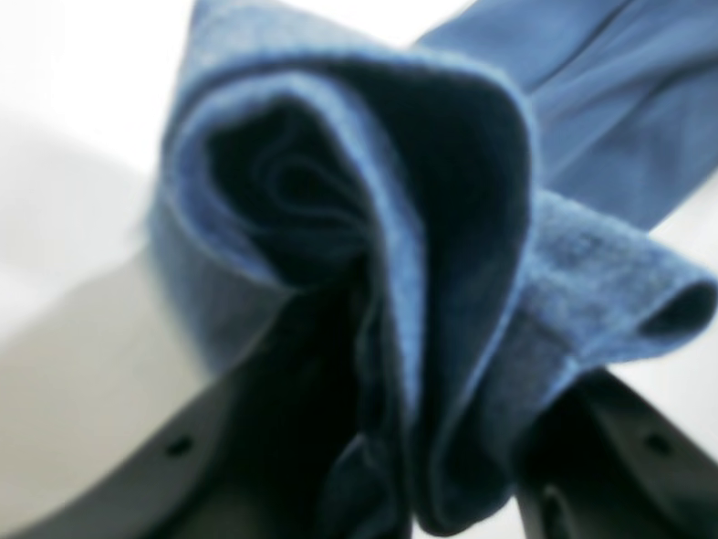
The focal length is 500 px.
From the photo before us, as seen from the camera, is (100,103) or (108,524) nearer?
(108,524)

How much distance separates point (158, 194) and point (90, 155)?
0.106 feet

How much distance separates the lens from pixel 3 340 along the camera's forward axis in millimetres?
221

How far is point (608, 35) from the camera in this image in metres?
0.233

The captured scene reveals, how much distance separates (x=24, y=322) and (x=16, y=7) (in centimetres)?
13.5

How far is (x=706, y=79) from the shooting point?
24.0cm

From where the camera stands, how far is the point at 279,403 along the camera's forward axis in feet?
0.239

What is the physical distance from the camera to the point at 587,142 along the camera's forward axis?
0.213 m

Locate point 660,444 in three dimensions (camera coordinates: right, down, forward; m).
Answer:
(0.039, 0.023, 0.059)

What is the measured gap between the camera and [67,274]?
22.4 centimetres

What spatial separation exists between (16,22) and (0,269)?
106 millimetres

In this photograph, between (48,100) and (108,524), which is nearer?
(108,524)

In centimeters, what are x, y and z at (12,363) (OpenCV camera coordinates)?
(-13.9, 3.8, 22.0)

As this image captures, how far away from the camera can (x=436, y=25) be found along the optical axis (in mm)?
242

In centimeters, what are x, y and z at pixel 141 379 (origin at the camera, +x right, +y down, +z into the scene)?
(-9.0, 4.7, 22.1)

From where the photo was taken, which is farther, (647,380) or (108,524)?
(647,380)

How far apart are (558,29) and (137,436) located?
26.0cm

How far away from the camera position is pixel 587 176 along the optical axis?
214 millimetres

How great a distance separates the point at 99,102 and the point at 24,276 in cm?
8.0

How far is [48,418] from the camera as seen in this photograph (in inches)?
8.61

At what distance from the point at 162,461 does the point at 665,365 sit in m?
0.252
